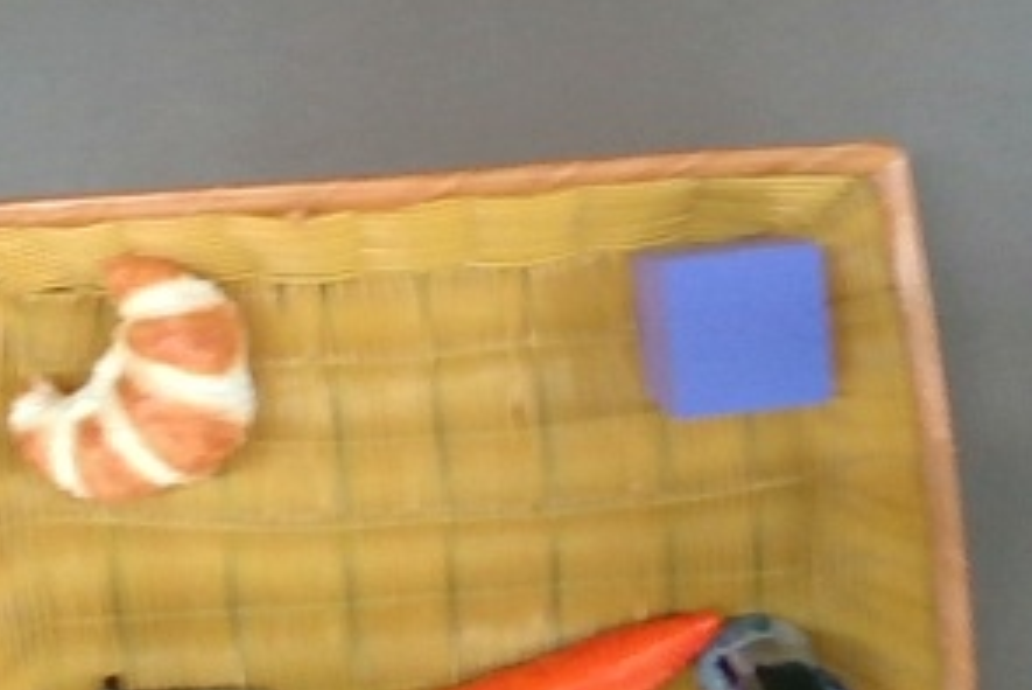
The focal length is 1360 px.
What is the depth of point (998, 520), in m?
0.578
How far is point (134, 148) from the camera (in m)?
0.573
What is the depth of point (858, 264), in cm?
53.0
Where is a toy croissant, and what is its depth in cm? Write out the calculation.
Location: (159, 411)
Edge pixels: (78, 496), (218, 290)
Size in the image = sqrt((218 - 78)^2 + (496 - 290)^2) = 249 px
Actual size: about 9.7 cm
Depth = focal length * actual size / size in the image = 1360 * 9.7 / 249 = 53.0 cm
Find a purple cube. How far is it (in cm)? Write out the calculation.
Location: (736, 320)
Edge pixels: (727, 248), (742, 411)
Size in the image = sqrt((742 - 727)^2 + (411 - 248)^2) = 164 px
Actual size: about 6.1 cm
Depth = focal length * actual size / size in the image = 1360 * 6.1 / 164 = 50.6 cm
